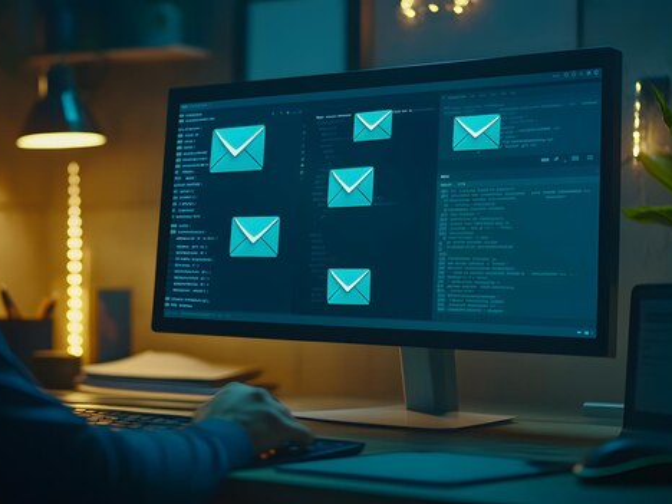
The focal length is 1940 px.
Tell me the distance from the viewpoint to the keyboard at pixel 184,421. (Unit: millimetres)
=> approximately 2221mm
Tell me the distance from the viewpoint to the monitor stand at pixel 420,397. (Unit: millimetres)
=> approximately 2498mm
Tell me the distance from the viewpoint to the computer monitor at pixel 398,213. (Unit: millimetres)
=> approximately 2427mm
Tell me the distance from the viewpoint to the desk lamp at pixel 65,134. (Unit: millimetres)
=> approximately 3002mm
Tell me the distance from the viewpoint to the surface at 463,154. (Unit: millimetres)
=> approximately 2383mm
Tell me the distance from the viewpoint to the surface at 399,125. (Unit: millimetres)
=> approximately 2445mm
